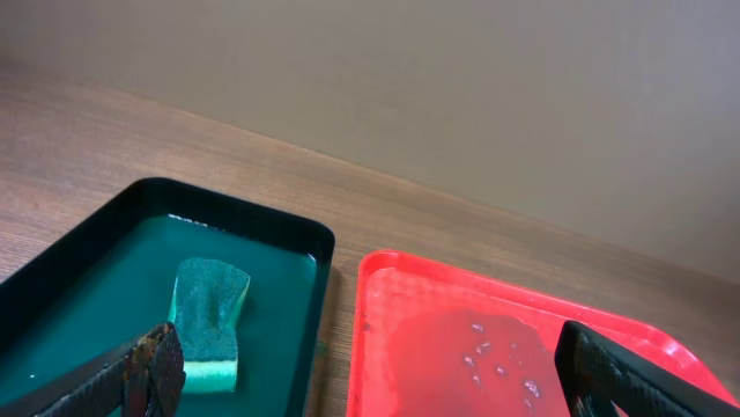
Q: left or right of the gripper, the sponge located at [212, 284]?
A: left
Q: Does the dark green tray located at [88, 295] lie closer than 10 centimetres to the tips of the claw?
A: no
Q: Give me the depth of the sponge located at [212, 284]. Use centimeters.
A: ~27.5 centimetres
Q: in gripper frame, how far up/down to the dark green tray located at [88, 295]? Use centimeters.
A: down by 10.0 centimetres
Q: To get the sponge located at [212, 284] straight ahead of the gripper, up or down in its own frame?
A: down
